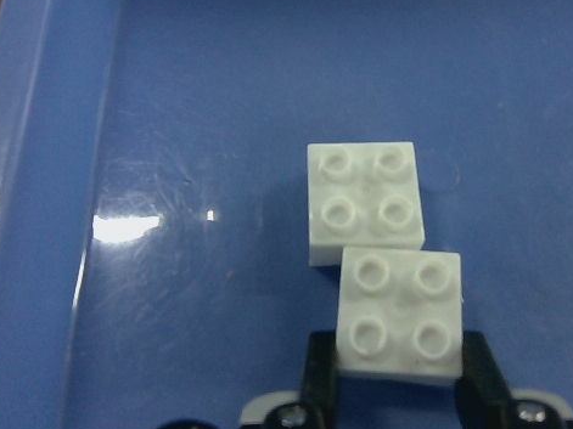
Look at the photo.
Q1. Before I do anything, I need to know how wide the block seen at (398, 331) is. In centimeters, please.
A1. 3.1 centimeters.

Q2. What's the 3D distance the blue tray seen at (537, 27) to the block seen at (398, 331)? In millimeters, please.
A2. 138 millimeters.

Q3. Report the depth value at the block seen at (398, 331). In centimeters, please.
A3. 14.3 centimeters.

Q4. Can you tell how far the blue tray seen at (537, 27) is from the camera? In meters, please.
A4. 0.221 meters.

